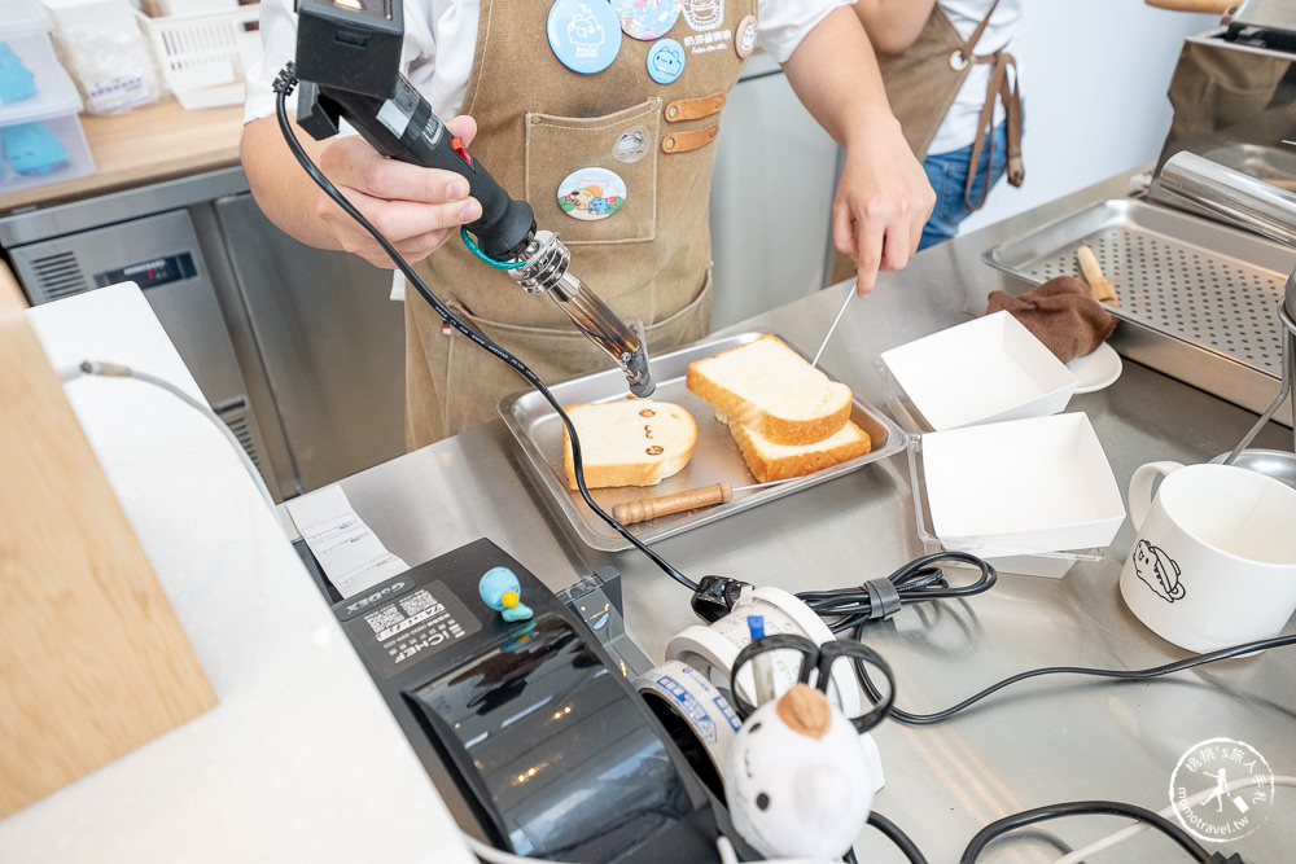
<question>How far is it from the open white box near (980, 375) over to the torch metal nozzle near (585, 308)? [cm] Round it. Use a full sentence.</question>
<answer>The Euclidean distance from the open white box near (980, 375) to the torch metal nozzle near (585, 308) measures 36 cm.</answer>
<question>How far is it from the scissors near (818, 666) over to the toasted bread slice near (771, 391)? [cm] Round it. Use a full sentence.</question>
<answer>The Euclidean distance from the scissors near (818, 666) to the toasted bread slice near (771, 391) measures 39 cm.</answer>
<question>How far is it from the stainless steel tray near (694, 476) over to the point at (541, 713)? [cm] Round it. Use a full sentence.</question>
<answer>The Euclidean distance from the stainless steel tray near (694, 476) to the point at (541, 713) measures 35 cm.</answer>
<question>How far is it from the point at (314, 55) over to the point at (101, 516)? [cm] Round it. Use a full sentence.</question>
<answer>The Euclidean distance from the point at (314, 55) to the point at (101, 516) measures 25 cm.</answer>
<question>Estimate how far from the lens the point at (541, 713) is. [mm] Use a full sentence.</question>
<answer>The distance between the lens and the point at (541, 713) is 507 mm.</answer>
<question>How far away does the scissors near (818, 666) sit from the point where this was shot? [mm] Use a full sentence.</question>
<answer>Relative to the camera, the scissors near (818, 666) sits at a depth of 485 mm.</answer>
